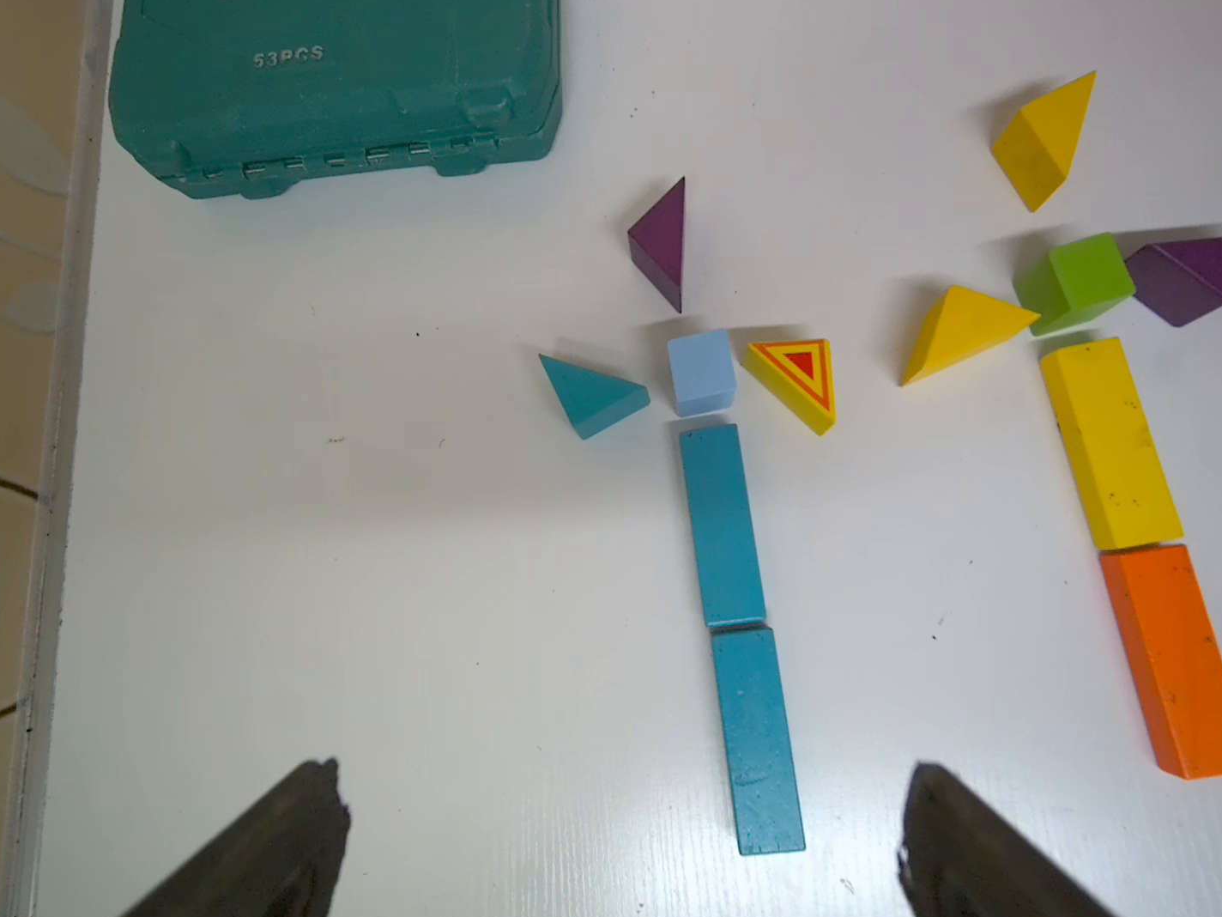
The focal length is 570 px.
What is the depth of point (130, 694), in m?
0.31
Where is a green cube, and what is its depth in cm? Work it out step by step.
Pixel: (1079, 285)
Opposite edges: (1057, 247), (1088, 320)
Apparent size = √((1088 − 1057)² + (320 − 247)²) = 79 px
True size ≈ 3.4 cm
Distance = focal length × true size / apparent size = 570 × 3.4 / 79 = 24.5 cm
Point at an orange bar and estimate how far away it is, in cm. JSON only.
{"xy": [1193, 718], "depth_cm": 24.4}
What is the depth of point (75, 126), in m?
0.39
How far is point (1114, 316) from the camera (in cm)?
28.6
